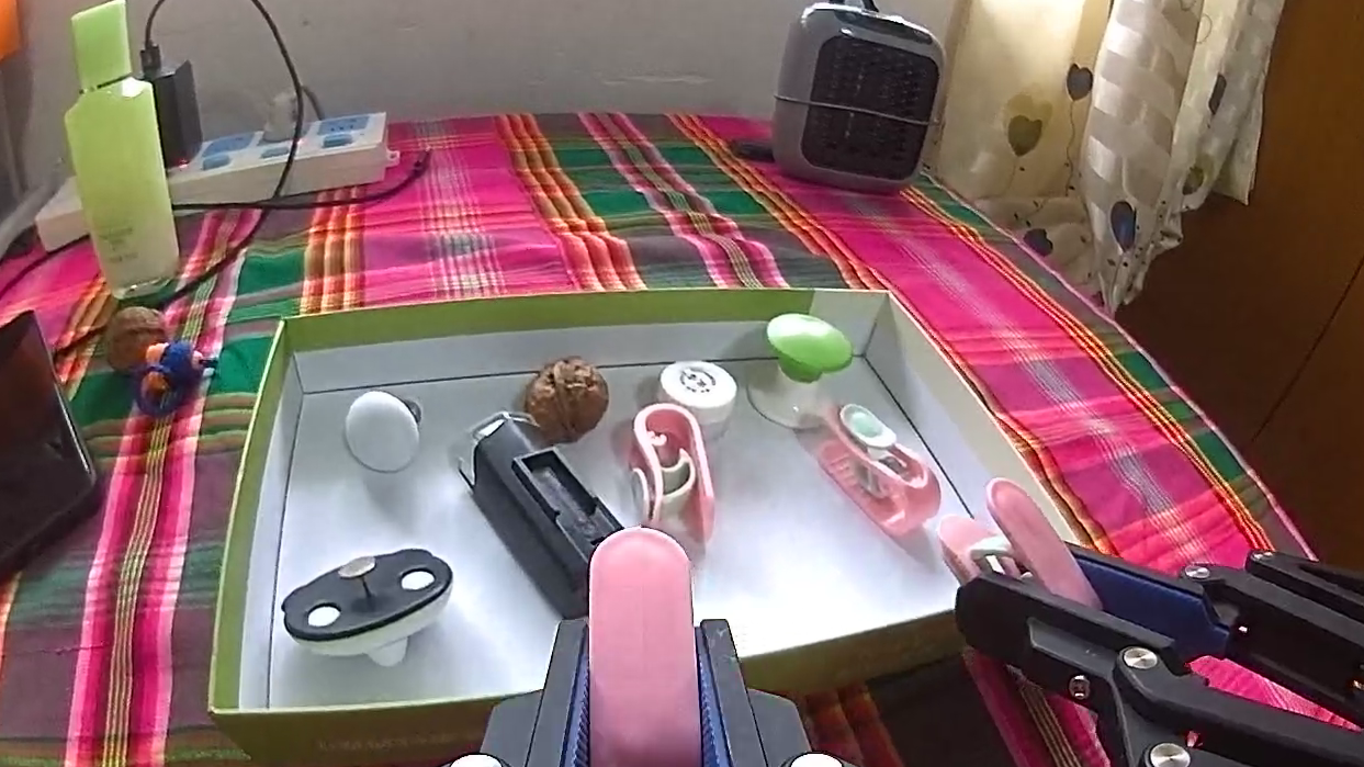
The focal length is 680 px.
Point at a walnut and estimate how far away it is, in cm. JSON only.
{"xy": [566, 399], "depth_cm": 21.5}
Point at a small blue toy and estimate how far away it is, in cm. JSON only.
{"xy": [166, 372], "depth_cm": 21.2}
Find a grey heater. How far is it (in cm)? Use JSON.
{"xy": [855, 98], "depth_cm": 39.0}
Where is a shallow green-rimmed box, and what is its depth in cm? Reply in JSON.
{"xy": [243, 537], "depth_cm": 15.4}
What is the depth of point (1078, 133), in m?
0.594
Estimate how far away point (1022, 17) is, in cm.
51.2
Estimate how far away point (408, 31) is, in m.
0.459
